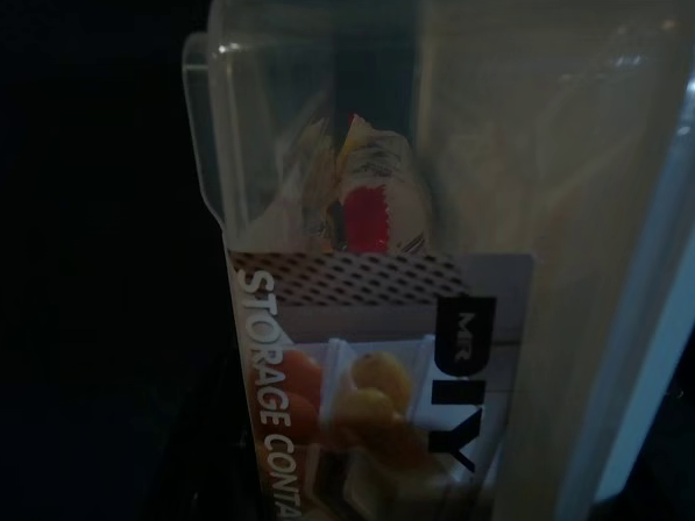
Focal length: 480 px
What's the distance from my viewpoint to point column 475, row 447? A rough figure will do. Answer in a sentence.
The camera is 6 cm from point column 475, row 447.
Point column 327, row 294 and point column 671, row 250: which one is nearer to the camera? Answer in a sentence.
That would be point column 327, row 294.
What is the distance between the camera and point column 356, row 429? A rough figure will do. Tell me briefly.
About 6 cm from the camera.
How far away from the viewer does point column 402, row 482 sit? A rough figure will do. Answer in a sentence.
I'd estimate 7 cm.
What's the distance to point column 470, row 462 from the camera position? A rough figure will do. Answer in a sentence.
It's about 6 cm away.
So how far away from us is point column 422, row 477 in this picture? A rough figure will do. Tell me briefly.
Roughly 7 cm from the viewpoint.
If you stretched a string from point column 470, row 462 straight to point column 671, row 250, how long would it be? A rough figure will do. Tell me briefly.
Approximately 9 cm.
